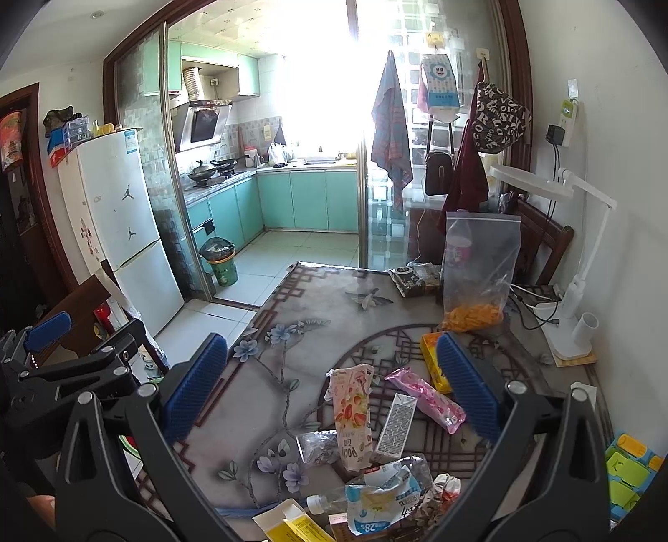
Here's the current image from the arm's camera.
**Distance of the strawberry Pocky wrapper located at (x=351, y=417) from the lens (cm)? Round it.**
31 cm

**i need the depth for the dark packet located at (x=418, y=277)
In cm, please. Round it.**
68 cm

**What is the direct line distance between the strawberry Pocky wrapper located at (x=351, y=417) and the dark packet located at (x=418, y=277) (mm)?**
461 mm

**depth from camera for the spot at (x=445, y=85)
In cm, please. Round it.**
75 cm

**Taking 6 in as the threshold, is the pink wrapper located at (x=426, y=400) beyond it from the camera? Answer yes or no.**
yes

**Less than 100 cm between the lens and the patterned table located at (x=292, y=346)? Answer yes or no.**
yes

